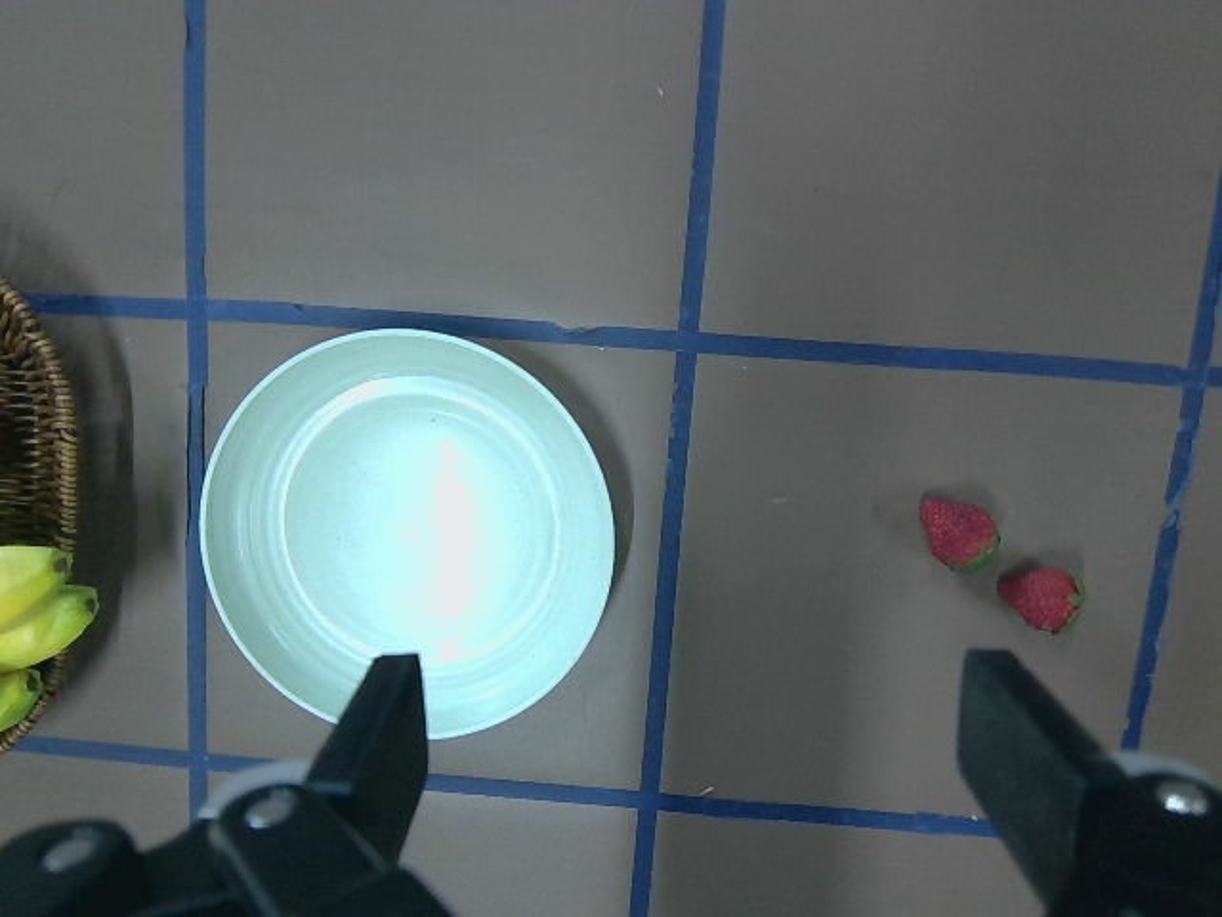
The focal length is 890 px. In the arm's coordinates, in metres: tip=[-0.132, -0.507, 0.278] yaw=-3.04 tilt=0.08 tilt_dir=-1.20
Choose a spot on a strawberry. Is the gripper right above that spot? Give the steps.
Strawberry: pixel (961, 533)
Going straight down, the gripper lands at: (675, 460)
Gap right in the image ≈ 0.129 m
Gap up in the image ≈ -0.032 m
Image right, in the arm's axes = (cos(yaw), sin(yaw)) = (cos(-3.04), sin(-3.04)) = (-0.995, -0.101)
Image up, in the arm's axes = (-sin(yaw), cos(yaw)) = (0.101, -0.995)
Move = gap right × image right + gap up × image up = 0.129 × (-0.995, -0.101) + (-0.032) × (0.101, -0.995) = (-0.132, 0.019) m
New position = tip + move = (-0.132, -0.507) + (-0.132, 0.019) = (-0.264, -0.488) m
Distance to move = √((-0.132)² + 0.019²) = 0.133 m
Lined up (within 0.02 m)? 0.133 ≥ 0.02, so no
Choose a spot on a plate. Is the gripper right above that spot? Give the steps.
Plate: pixel (405, 495)
Going straight down, the gripper lands at: (675, 460)
Gap right in the image ≈ -0.131 m
Gap up in the image ≈ -0.015 m
Image right, in the arm's axes = (cos(yaw), sin(yaw)) = (cos(-3.04), sin(-3.04)) = (-0.995, -0.101)
Image up, in the arm's axes = (-sin(yaw), cos(yaw)) = (0.101, -0.995)
Move = gap right × image right + gap up × image up = -0.131 × (-0.995, -0.101) + (-0.015) × (0.101, -0.995) = (0.129, 0.028) m
New position = tip + move = (-0.132, -0.507) + (0.129, 0.028) = (-0.003, -0.479) m
Distance to move = √(0.129² + 0.028²) = 0.132 m
Lined up (within 0.02 m)? 0.132 ≥ 0.02, so no
